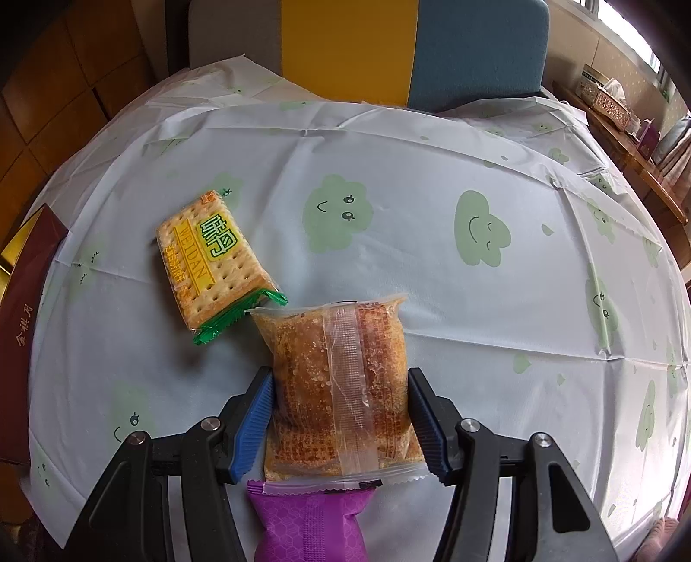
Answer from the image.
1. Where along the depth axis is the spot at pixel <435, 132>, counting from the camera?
20.5 centimeters.
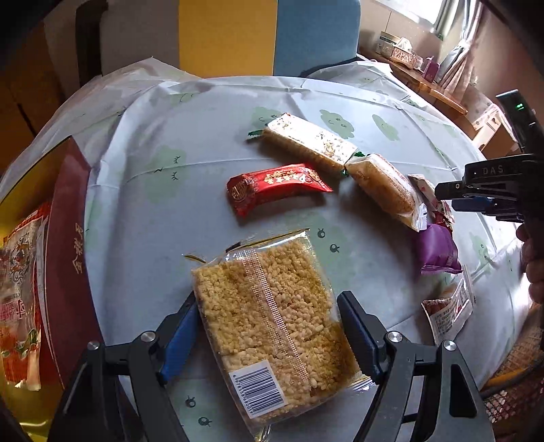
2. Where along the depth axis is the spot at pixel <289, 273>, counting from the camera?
10.8 centimeters.
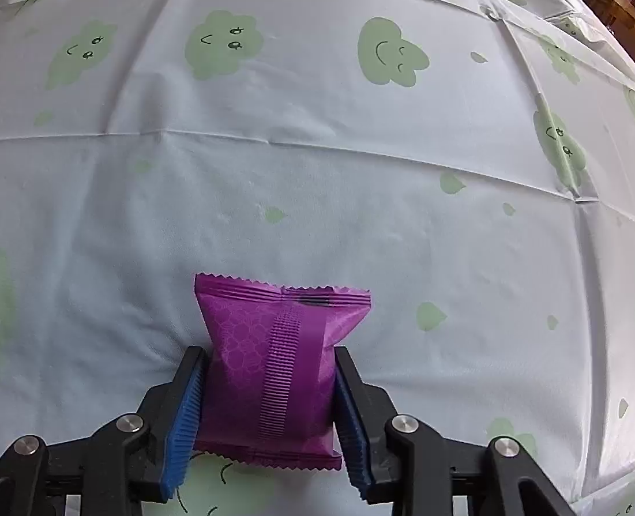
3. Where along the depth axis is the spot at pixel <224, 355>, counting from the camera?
10.0 centimeters.
